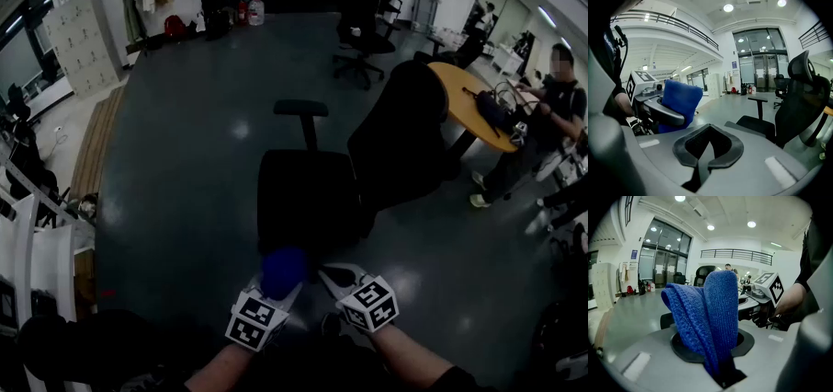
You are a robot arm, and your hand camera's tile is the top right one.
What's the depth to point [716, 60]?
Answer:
344.9 cm
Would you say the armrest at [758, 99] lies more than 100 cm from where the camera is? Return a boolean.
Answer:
false
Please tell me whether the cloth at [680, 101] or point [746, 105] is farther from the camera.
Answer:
point [746, 105]
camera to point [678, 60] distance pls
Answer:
268.2 cm
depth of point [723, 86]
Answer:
412.8 cm
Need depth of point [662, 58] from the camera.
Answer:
195.2 cm
